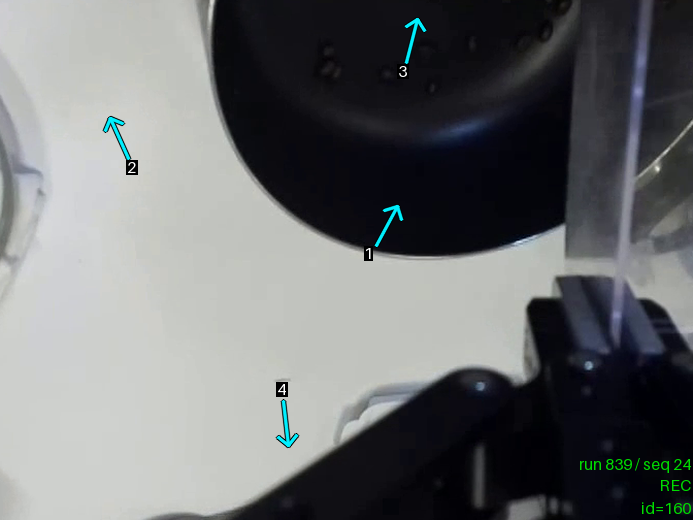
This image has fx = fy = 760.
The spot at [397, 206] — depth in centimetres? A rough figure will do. 42
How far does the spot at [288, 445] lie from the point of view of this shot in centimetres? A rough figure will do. 69
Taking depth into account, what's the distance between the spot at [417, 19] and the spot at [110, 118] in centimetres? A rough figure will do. 17
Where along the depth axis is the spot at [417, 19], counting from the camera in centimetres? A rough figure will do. 42
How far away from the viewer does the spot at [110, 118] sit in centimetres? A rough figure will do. 42
